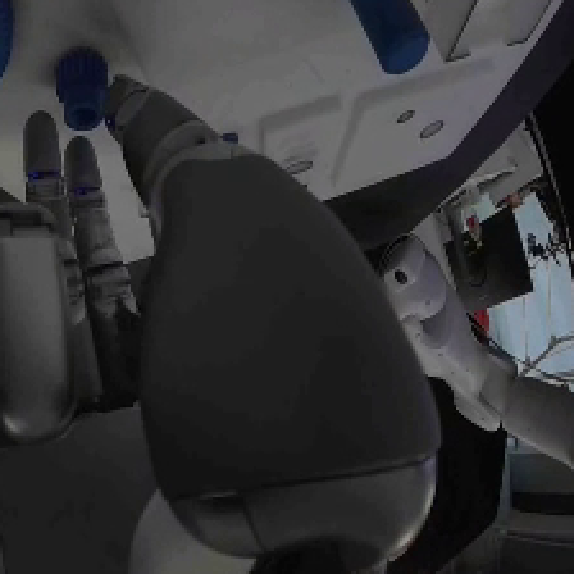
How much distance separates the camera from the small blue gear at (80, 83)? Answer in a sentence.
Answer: From where the picture was taken, the small blue gear at (80, 83) is about 9.9cm away.
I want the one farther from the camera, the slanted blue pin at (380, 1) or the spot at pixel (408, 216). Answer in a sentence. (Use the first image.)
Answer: Looking at the slanted blue pin at (380, 1) and the spot at pixel (408, 216), the one further back is the spot at pixel (408, 216).
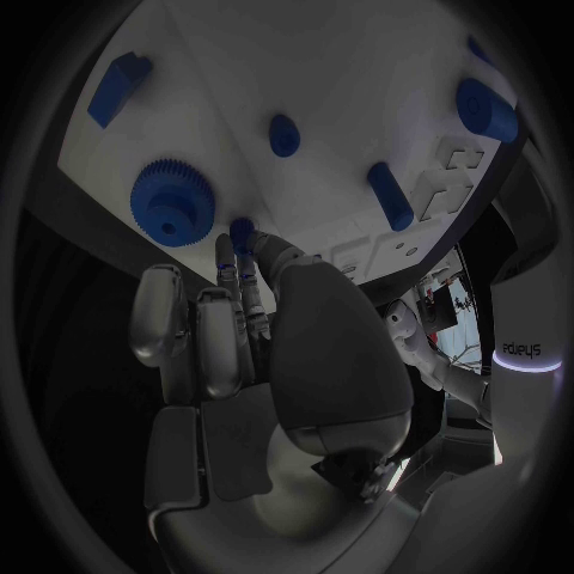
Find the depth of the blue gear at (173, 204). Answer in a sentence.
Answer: The camera sees the blue gear at (173, 204) at a depth of 8.0cm.
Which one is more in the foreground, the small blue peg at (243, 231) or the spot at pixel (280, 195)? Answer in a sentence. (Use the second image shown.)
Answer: Between the small blue peg at (243, 231) and the spot at pixel (280, 195), the one more in the foreground is the spot at pixel (280, 195).
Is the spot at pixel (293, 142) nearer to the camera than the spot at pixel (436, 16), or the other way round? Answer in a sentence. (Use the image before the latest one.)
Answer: Between the spot at pixel (293, 142) and the spot at pixel (436, 16), the nearer to the camera turns out to be the spot at pixel (436, 16).
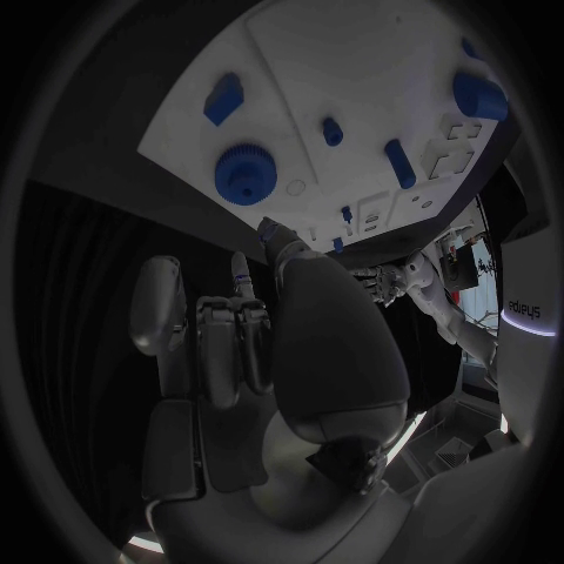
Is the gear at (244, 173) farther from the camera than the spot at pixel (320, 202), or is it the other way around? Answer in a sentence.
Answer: Of the gear at (244, 173) and the spot at pixel (320, 202), the more distant from the viewpoint is the spot at pixel (320, 202).
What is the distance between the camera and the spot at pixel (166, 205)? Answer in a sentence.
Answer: In this image, the depth of the spot at pixel (166, 205) is roughly 15.6cm.
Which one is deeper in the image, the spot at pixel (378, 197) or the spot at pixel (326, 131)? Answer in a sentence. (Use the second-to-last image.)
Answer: Of the spot at pixel (326, 131) and the spot at pixel (378, 197), the more distant from the viewpoint is the spot at pixel (378, 197).
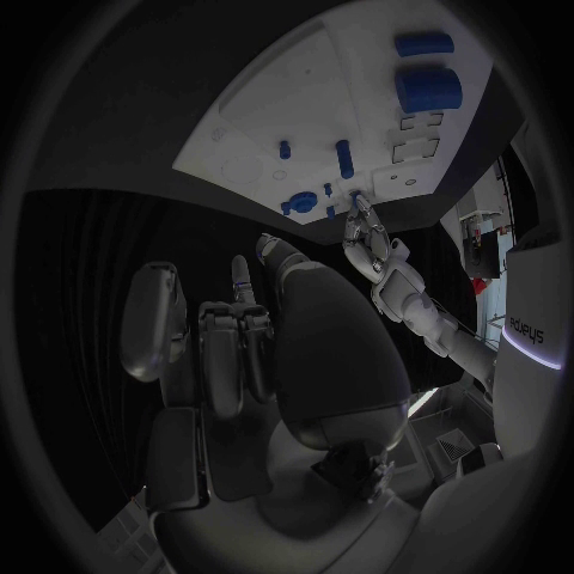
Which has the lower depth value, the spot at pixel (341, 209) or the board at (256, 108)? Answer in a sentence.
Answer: Measured from the camera, the closer of the spot at pixel (341, 209) and the board at (256, 108) is the board at (256, 108).
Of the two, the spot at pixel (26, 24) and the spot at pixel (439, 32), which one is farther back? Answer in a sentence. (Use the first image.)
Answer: When the spot at pixel (26, 24) and the spot at pixel (439, 32) are compared by camera distance, the farther is the spot at pixel (439, 32).
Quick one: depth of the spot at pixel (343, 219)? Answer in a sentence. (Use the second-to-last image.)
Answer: The estimated depth of the spot at pixel (343, 219) from the camera is 25.3cm.
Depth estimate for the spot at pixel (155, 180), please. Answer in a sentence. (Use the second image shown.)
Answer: From the look of it, the spot at pixel (155, 180) is 7.0cm from the camera.
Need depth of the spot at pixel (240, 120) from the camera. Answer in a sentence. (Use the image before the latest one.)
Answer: Seen from the camera, the spot at pixel (240, 120) lies at a depth of 9.5cm.
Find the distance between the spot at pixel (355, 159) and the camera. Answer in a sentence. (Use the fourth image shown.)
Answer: The spot at pixel (355, 159) lies at roughly 20.8cm from the camera.
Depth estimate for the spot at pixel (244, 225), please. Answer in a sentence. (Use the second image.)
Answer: The estimated depth of the spot at pixel (244, 225) from the camera is 13.0cm.
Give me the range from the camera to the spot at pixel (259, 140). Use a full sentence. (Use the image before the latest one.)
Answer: The distance from the camera to the spot at pixel (259, 140) comes out to 11.4cm.
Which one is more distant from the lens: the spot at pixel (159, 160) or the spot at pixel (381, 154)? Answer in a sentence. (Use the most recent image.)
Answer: Looking at the spot at pixel (159, 160) and the spot at pixel (381, 154), the one further back is the spot at pixel (381, 154).
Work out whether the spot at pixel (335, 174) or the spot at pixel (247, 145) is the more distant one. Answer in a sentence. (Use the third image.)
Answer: Looking at the spot at pixel (335, 174) and the spot at pixel (247, 145), the one further back is the spot at pixel (335, 174).
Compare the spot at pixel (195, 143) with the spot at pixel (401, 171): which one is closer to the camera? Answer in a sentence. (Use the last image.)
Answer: Looking at the spot at pixel (195, 143) and the spot at pixel (401, 171), the camera sits closer to the spot at pixel (195, 143).
